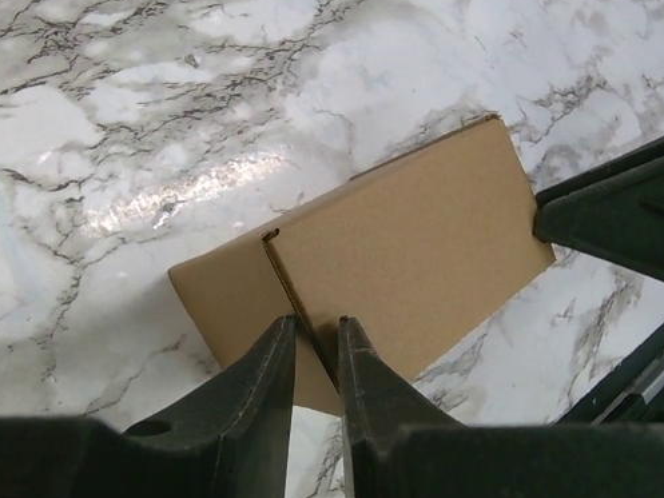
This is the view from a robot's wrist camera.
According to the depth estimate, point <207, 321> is 0.215 m from the camera.
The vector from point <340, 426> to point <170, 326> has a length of 0.100 m.
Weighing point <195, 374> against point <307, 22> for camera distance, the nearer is point <195, 374>.
